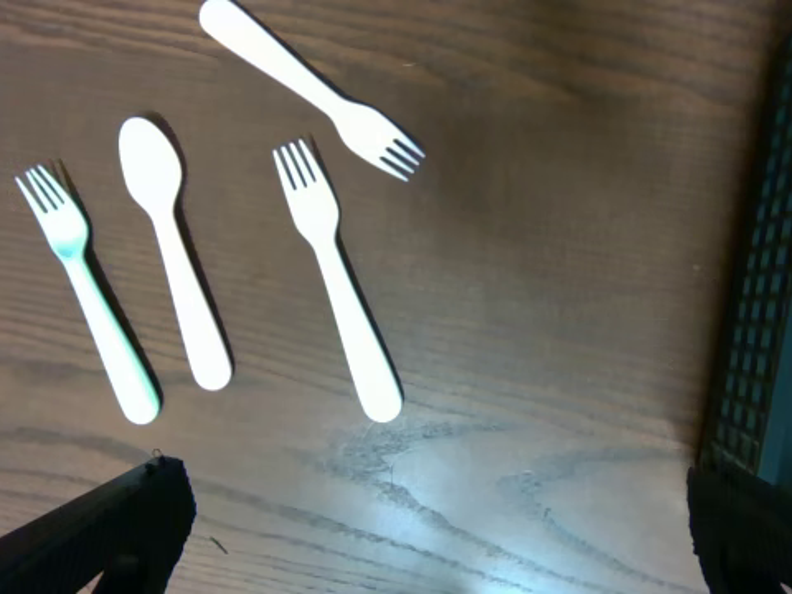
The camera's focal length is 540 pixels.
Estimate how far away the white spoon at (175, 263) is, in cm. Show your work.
Physical size ≈ 16.3 cm
Edges: (139, 117), (207, 388)
Size in pixels = √((207 − 139)² + (388 − 117)²) = 279 px
Distance = focal length × physical size ÷ size in pixels = 540 × 16.3 ÷ 279 = 31.5 cm
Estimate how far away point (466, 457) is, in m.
0.298
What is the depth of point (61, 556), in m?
0.065
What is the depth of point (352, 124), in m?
0.301
